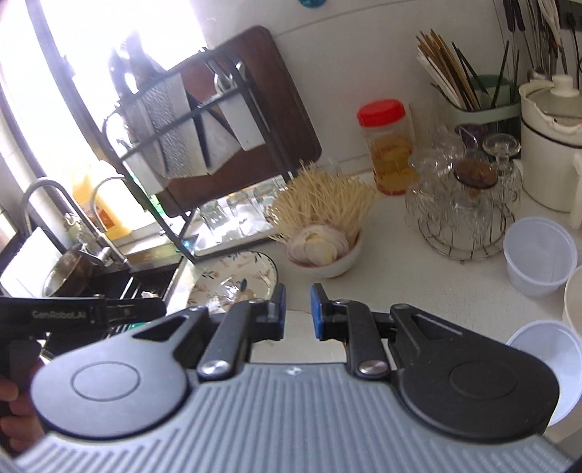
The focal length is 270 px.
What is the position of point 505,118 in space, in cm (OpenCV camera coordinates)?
(38.7, -19.3, 35.7)

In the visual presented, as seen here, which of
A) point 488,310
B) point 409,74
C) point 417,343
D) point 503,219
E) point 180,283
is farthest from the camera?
point 180,283

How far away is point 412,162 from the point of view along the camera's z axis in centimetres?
33.0

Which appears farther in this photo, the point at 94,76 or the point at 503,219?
the point at 94,76

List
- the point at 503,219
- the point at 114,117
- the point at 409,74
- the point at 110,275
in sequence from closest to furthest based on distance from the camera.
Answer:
the point at 503,219
the point at 114,117
the point at 409,74
the point at 110,275

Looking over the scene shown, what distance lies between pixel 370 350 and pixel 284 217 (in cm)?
35.3

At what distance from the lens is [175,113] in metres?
0.385

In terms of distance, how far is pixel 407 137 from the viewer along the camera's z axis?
450 mm

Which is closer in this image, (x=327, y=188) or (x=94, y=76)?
(x=327, y=188)

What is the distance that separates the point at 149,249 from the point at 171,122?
20.13 inches

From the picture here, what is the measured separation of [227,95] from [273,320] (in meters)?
0.367

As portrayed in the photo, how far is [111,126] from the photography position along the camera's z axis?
0.392 metres

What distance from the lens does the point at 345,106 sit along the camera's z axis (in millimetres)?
510

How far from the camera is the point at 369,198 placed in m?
0.383

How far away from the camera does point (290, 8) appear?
39.0 cm

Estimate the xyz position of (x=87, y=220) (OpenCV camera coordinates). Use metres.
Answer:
(-0.642, -0.009, 0.653)

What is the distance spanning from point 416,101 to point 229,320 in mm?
559

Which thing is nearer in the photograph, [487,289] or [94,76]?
[487,289]

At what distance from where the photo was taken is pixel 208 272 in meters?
0.502

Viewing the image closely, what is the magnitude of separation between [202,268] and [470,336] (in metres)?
0.570

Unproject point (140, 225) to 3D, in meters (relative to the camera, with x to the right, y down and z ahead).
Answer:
(-0.533, 0.008, 0.820)

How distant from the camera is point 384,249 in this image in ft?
1.374

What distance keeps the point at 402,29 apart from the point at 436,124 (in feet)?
0.657
